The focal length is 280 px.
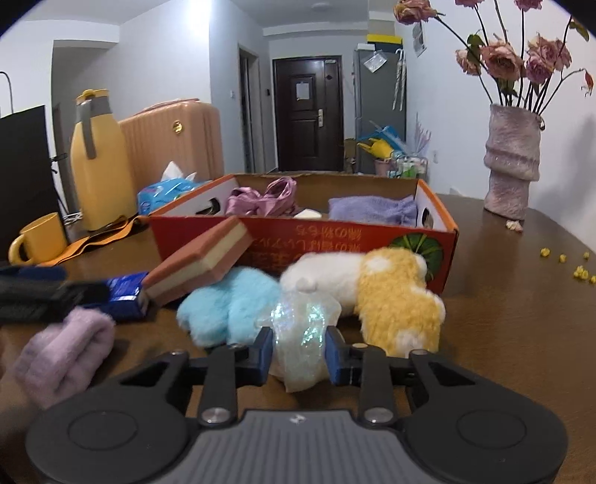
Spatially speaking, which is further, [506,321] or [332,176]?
[332,176]

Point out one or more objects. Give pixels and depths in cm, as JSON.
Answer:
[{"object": "blue plush", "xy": [227, 309], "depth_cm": 20.1}, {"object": "iridescent white puff", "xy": [302, 335], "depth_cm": 13.6}]

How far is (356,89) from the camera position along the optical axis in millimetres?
2460

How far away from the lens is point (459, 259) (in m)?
0.315

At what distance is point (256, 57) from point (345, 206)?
13.818ft

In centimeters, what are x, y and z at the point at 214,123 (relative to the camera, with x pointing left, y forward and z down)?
(20.8, 58.7, -35.4)

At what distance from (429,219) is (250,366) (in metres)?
0.297

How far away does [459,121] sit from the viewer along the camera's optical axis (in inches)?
44.59

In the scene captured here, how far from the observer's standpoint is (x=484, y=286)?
25.8 cm

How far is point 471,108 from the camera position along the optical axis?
3.163ft

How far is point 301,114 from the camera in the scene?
13.727ft

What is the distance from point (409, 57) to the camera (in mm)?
1921

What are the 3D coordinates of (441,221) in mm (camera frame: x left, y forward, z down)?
(-148, 260, -49)

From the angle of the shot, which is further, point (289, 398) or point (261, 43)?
point (261, 43)

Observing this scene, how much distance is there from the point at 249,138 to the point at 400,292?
388.9cm

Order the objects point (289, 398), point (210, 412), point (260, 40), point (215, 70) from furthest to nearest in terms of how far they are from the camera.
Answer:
point (260, 40) > point (215, 70) > point (289, 398) > point (210, 412)

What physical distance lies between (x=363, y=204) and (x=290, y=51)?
4806 millimetres

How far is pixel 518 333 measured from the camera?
19.0 centimetres
